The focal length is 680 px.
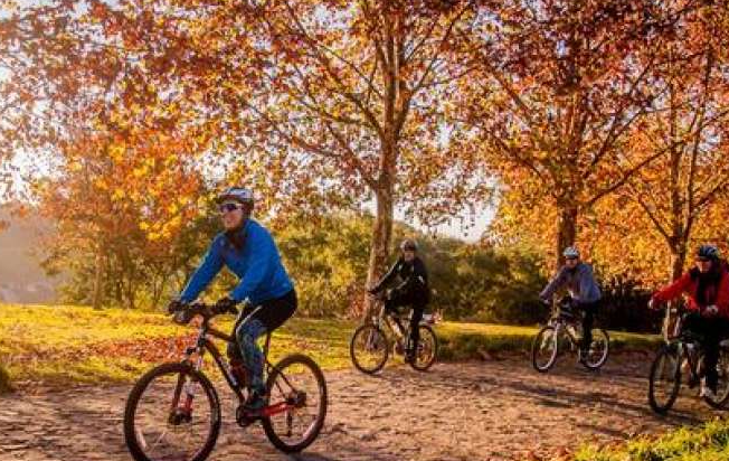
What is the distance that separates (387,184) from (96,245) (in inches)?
1194

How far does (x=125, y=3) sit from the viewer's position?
11.0 m

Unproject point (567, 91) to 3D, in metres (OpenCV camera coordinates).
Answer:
(4.14, -2.85, 14.57)

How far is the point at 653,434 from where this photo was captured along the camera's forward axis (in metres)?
9.28

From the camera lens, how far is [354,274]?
65.5 m

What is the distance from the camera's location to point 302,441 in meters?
7.22

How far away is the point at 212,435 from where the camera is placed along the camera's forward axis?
6215 mm

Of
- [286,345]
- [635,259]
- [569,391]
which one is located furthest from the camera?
[635,259]

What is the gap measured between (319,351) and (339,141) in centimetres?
564

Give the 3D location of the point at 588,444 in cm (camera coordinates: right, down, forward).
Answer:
(260, 251, 811)

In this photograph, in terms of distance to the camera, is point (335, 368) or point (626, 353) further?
point (626, 353)

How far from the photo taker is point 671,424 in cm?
1016

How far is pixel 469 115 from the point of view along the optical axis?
1825 centimetres

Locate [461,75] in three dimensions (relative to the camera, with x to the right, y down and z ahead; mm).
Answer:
(2429, -3946, 17824)

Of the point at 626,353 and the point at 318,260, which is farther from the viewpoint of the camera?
the point at 318,260

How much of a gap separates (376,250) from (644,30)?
25.6ft

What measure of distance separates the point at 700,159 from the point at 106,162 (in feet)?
81.2

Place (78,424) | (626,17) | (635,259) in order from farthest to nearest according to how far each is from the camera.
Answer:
1. (635,259)
2. (626,17)
3. (78,424)

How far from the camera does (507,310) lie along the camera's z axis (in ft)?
213

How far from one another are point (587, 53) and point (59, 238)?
37.3 meters

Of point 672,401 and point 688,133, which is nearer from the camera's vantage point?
point 672,401

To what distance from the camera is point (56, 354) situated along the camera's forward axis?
1497 cm

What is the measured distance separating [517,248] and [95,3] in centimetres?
5329
